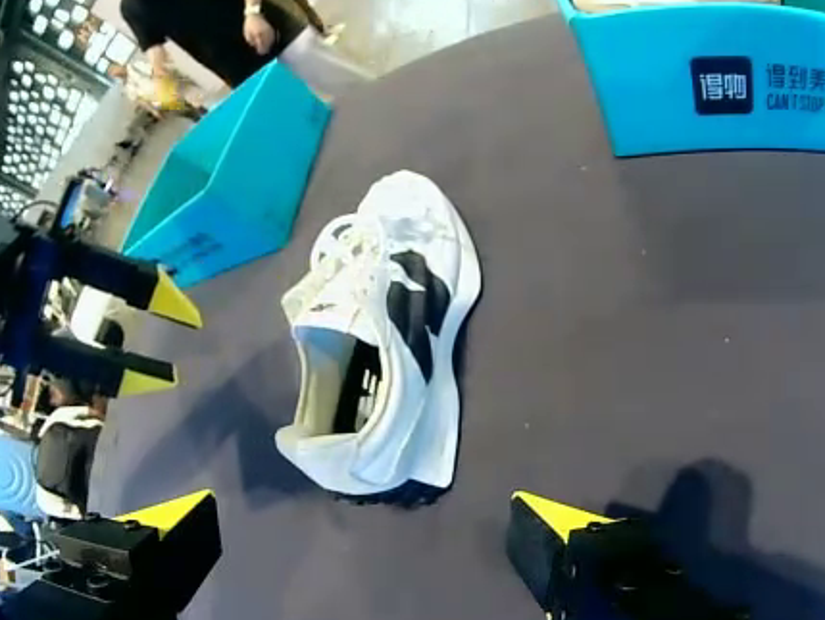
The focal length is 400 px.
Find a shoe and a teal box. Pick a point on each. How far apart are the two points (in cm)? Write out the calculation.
Shoe: pixel (387, 293), depth ~ 26.2 cm
Teal box: pixel (220, 205), depth ~ 44.7 cm
Offset in the image plane ~ 23.7 cm
Depth offset = 44.7 - 26.2 = 18.5 cm
Total distance = sqrt(offset in the image plane**2 + depth offset**2) = sqrt(23.7**2 + 18.5**2) = 30.1 cm
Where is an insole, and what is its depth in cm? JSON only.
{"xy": [362, 380], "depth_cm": 30.7}
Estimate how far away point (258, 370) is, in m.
0.466
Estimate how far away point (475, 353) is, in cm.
30.5
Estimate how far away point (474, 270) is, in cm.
31.5
